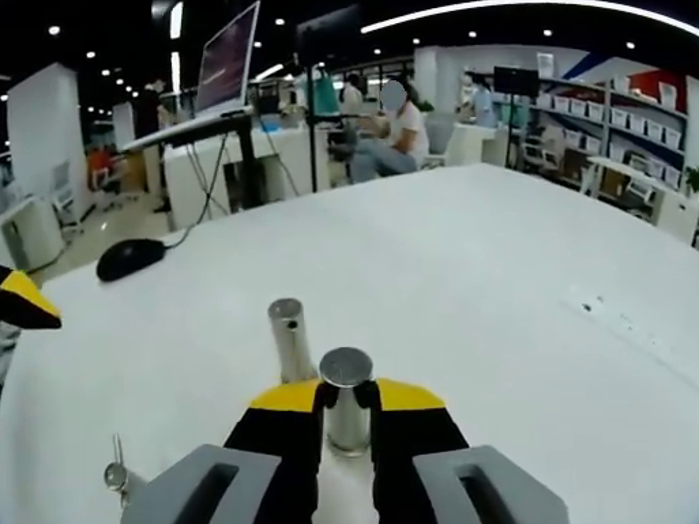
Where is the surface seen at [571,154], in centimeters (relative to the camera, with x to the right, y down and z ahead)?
(363.0, -170.2, 341.4)

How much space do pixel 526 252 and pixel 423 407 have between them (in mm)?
330

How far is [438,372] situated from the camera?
18.5cm

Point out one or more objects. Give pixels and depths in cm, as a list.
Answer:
- black mouse [132, 257]: 30.0 cm

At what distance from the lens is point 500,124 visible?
132.28 inches

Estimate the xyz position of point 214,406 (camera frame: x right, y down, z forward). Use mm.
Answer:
(-88, 97, 159)

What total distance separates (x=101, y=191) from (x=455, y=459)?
16.646 ft

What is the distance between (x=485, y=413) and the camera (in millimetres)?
152

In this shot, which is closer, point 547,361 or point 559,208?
point 547,361

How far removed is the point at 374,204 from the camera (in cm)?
48.3

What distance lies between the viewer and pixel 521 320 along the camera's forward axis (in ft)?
0.731

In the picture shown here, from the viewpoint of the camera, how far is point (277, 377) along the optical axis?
18.5 centimetres

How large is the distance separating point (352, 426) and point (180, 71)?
5783 mm

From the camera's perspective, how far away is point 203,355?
0.649 feet

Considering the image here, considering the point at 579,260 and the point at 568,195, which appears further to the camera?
the point at 568,195

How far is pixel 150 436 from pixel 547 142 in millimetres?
4933

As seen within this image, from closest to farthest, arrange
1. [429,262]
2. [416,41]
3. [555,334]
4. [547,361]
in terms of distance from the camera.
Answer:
[547,361] < [555,334] < [429,262] < [416,41]

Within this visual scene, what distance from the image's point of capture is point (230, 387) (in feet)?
0.572
